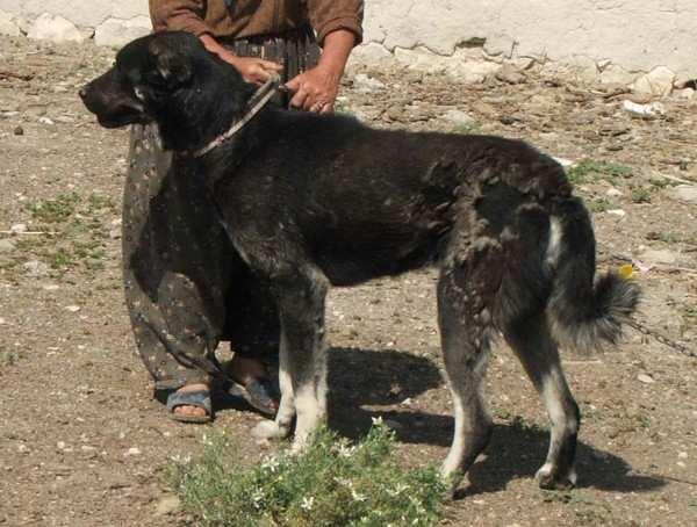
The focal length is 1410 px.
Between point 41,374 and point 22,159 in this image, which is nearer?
point 41,374

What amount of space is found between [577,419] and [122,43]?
6.74 m

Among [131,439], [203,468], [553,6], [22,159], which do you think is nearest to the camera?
[203,468]

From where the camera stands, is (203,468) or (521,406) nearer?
(203,468)

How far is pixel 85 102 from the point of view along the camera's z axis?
5312 mm

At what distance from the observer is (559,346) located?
5168mm

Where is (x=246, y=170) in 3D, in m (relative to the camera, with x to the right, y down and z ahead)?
(-0.38, -0.35, 5.23)

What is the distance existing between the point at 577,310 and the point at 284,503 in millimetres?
1260

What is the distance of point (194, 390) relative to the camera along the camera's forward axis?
573cm

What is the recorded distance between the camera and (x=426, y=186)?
5023mm

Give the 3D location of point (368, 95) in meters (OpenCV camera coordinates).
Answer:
(0.15, -1.22, 10.24)

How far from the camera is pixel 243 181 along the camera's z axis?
17.1ft

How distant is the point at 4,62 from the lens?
10.6 m

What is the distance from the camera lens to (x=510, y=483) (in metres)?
5.25

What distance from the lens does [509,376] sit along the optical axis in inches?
249

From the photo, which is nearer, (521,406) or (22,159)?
(521,406)

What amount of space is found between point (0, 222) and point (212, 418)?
2682 millimetres

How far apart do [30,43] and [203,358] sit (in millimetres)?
5915

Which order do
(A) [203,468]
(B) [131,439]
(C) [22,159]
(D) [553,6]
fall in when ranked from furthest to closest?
(D) [553,6]
(C) [22,159]
(B) [131,439]
(A) [203,468]

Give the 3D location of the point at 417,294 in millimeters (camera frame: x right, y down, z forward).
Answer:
(360, 160, 7320)

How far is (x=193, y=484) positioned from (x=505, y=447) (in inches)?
61.1

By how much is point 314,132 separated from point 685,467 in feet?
6.42

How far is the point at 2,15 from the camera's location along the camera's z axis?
1103 centimetres
